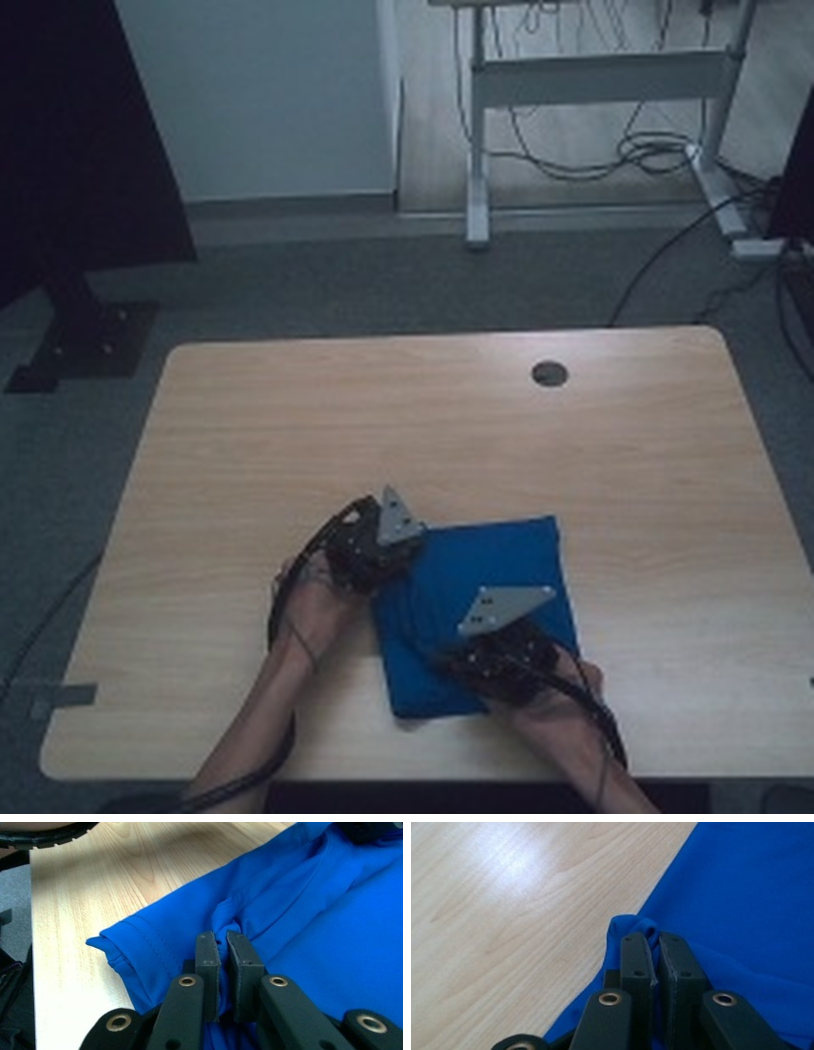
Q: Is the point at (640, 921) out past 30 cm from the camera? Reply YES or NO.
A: NO
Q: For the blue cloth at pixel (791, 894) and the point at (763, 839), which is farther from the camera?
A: the point at (763, 839)
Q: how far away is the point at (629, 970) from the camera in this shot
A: 8.1 cm
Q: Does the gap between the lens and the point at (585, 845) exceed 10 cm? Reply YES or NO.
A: YES
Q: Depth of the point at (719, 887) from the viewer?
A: 12.7 cm
